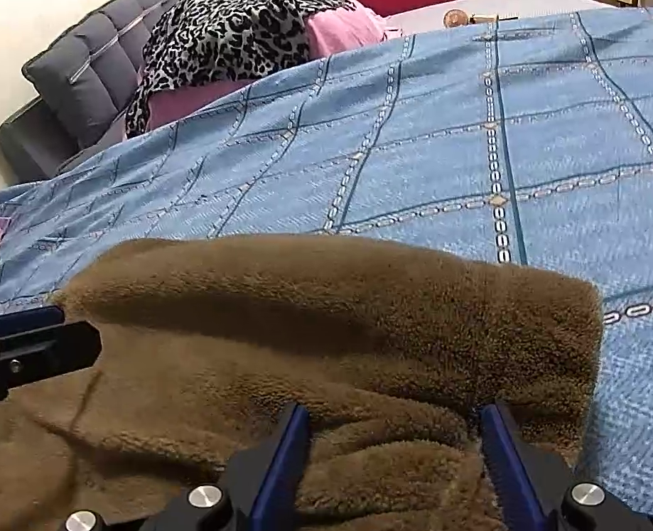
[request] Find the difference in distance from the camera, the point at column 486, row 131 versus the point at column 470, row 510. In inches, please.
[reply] 10.9 inches
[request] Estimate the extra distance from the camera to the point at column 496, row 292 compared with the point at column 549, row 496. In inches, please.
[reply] 2.1 inches
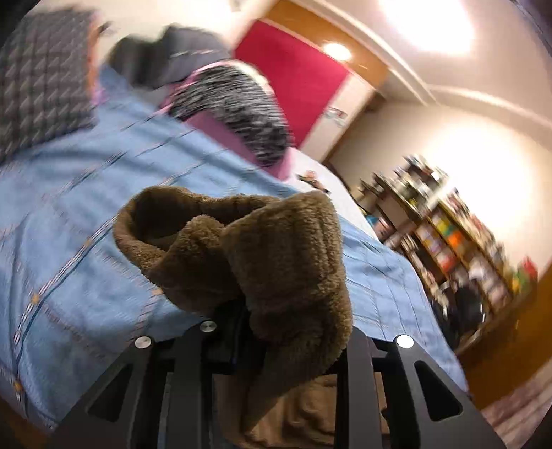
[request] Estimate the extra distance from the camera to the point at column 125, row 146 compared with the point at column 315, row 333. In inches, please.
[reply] 14.4 inches
